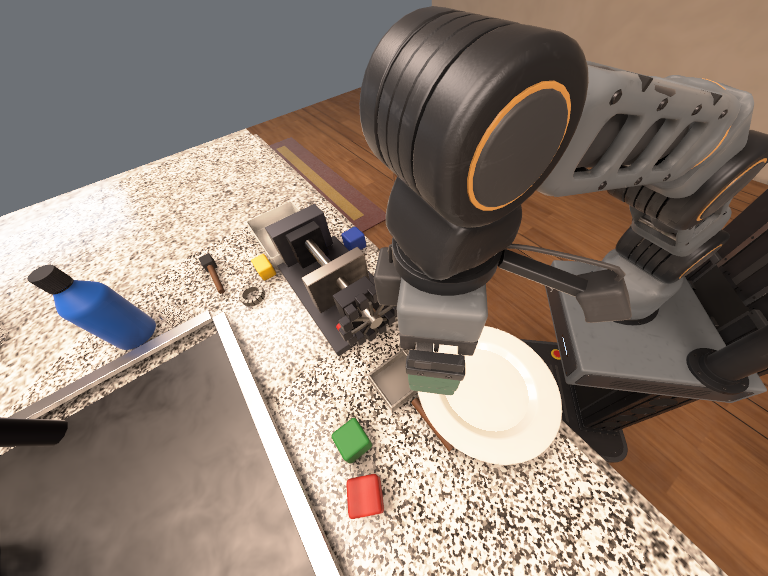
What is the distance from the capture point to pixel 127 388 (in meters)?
0.597

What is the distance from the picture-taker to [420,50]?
10.3 cm

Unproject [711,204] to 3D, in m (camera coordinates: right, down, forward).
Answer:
(0.313, -0.080, 0.275)

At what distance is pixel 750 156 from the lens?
24.6 centimetres

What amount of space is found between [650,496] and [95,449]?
1778mm

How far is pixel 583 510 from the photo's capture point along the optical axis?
1.421 feet

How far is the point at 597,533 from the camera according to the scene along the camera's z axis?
41.6 centimetres

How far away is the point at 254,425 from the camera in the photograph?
53.0 cm

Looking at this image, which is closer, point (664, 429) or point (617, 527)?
point (617, 527)

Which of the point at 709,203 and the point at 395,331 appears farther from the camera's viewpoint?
the point at 395,331

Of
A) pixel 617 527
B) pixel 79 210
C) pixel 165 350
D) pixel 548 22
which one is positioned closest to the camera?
pixel 617 527

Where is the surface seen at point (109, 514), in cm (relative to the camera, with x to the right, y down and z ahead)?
(-44.5, 36.7, 46.6)

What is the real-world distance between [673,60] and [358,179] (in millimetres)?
2627

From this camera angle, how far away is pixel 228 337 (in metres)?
0.639

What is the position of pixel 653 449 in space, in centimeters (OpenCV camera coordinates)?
(115.3, 69.1, 123.1)

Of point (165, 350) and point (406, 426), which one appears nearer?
point (406, 426)

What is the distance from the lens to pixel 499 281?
1835 mm

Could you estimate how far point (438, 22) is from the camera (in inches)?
4.12

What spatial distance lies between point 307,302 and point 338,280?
0.395 feet

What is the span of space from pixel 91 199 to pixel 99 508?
114.4 centimetres

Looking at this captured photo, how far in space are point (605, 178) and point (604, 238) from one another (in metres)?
2.300

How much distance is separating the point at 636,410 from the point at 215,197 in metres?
1.544

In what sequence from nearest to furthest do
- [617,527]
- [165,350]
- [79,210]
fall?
[617,527] → [165,350] → [79,210]
